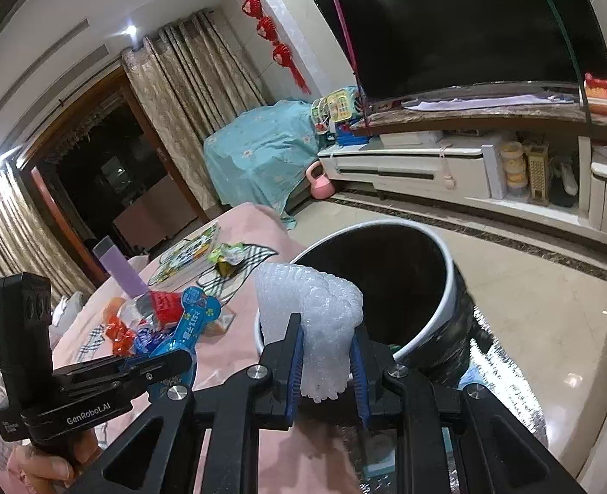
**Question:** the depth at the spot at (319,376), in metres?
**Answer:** 0.115 m

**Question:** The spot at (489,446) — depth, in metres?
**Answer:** 0.040 m

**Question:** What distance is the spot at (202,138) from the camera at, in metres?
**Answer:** 2.310 m

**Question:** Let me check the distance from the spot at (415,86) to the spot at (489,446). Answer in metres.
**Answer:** 1.293 m

